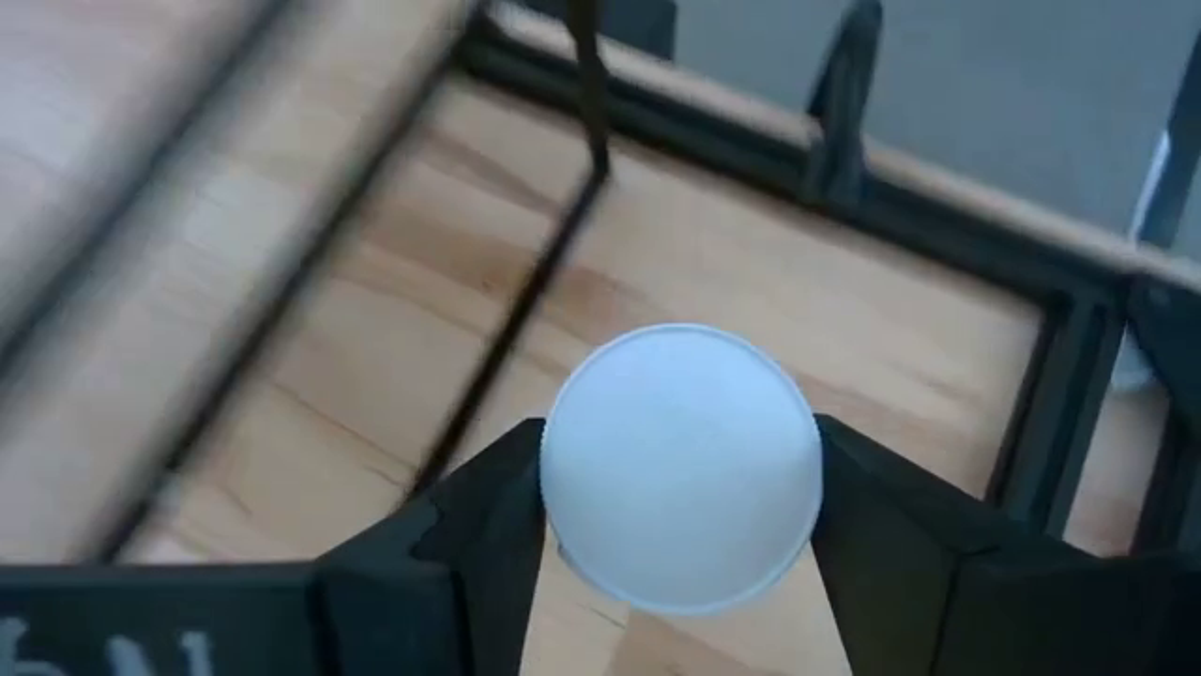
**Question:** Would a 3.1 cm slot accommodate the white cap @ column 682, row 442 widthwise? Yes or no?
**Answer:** no

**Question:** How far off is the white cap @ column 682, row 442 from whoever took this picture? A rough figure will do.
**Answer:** I'd say 9 cm.

